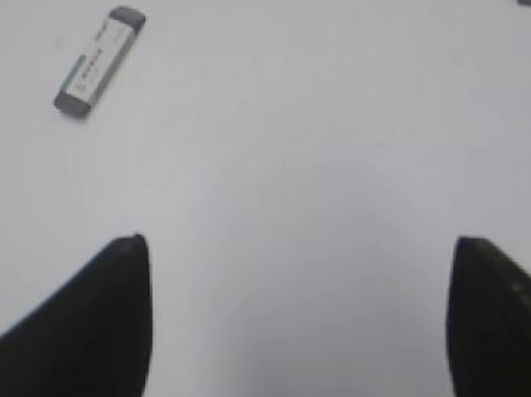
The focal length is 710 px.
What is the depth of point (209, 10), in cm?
37.3
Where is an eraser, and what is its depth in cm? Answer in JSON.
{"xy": [85, 84], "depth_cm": 34.4}
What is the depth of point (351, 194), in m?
0.337
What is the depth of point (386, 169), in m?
0.342
